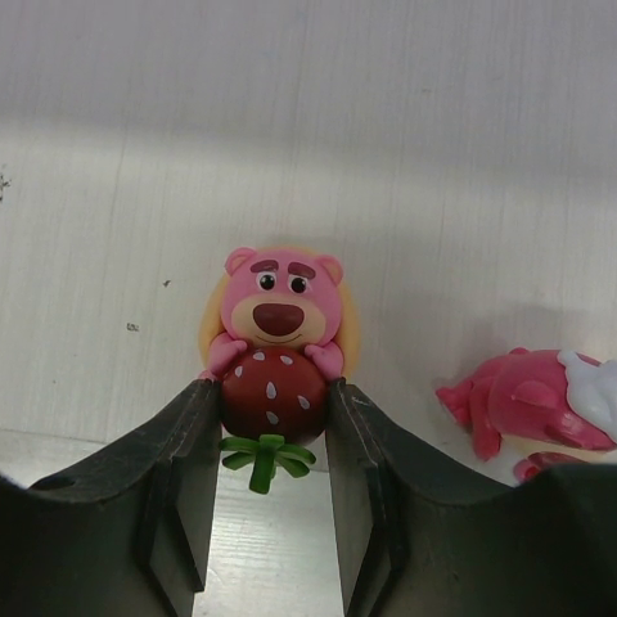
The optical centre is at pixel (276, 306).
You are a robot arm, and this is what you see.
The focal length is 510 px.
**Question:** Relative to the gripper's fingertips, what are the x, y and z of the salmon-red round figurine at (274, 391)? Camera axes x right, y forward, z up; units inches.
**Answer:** (0.1, -0.8, -0.1)

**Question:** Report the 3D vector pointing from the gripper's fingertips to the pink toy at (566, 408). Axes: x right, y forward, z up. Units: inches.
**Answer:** (3.0, -0.9, -0.3)

